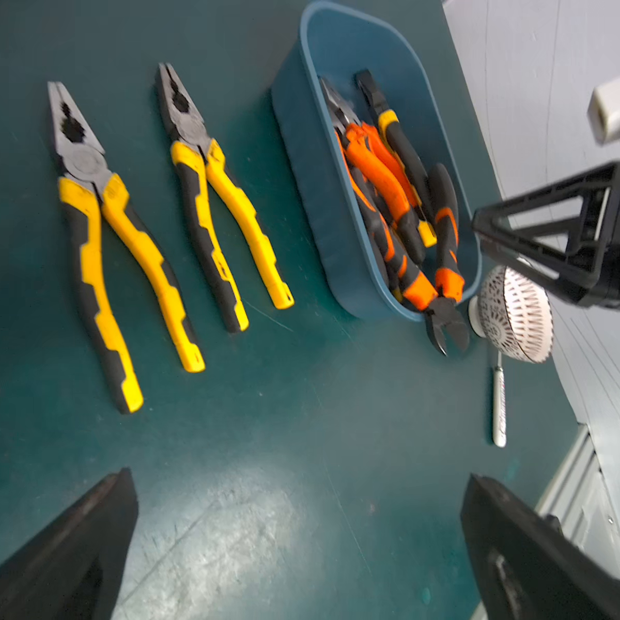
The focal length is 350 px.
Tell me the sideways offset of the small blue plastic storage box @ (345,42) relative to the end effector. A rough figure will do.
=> For the small blue plastic storage box @ (345,42): 4 cm right.
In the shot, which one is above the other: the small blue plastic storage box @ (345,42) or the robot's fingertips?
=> The small blue plastic storage box @ (345,42) appears above the robot's fingertips in the shot.
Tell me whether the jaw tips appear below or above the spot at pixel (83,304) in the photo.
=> The jaw tips appear below the spot at pixel (83,304) in the photo.
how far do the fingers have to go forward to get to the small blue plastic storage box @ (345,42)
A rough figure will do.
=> 31 cm from the fingertips.
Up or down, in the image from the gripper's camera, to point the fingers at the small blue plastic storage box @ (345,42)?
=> Direction: up.
